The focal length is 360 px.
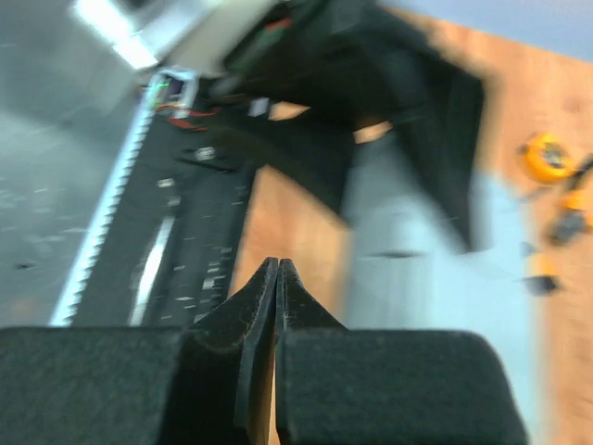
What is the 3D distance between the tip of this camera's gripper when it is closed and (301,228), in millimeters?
230

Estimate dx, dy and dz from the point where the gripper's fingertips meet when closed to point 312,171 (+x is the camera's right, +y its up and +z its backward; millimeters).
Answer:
(16, 45, -35)

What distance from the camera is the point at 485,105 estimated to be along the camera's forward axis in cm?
16.2

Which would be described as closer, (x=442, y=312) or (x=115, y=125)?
(x=442, y=312)

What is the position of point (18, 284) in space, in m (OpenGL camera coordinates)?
(-0.238, -0.056, -0.309)

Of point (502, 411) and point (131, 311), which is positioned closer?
point (502, 411)

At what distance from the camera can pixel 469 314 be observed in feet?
0.522

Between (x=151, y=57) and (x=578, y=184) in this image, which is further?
(x=578, y=184)

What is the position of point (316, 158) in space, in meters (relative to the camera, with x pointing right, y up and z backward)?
(0.012, 0.032, -0.187)

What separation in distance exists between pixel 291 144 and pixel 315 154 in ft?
0.050

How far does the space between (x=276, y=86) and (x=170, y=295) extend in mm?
242

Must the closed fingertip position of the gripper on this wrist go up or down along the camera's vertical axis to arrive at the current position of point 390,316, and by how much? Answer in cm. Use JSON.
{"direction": "down", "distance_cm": 2.3}

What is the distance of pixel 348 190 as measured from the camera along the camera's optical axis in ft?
0.635

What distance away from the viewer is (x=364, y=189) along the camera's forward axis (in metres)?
0.178

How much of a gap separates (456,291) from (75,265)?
1.036 feet

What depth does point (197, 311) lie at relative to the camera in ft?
1.081

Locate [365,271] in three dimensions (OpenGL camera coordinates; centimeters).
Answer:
(3.4, -2.4, -17.1)

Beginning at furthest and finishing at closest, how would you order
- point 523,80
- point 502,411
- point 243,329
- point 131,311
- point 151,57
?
1. point 523,80
2. point 131,311
3. point 151,57
4. point 243,329
5. point 502,411

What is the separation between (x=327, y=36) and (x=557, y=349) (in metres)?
0.424

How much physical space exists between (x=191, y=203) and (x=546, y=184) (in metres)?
0.439

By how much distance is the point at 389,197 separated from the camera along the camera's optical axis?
0.545 feet

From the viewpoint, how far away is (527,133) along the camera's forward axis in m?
0.490

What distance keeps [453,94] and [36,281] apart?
351 millimetres

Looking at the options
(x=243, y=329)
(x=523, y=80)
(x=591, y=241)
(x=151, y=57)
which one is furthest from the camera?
(x=523, y=80)

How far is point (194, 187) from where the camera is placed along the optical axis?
37.3 cm

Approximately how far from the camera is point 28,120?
1.208 feet

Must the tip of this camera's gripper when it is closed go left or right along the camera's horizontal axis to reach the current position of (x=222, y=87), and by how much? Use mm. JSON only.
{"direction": "left", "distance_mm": 25}
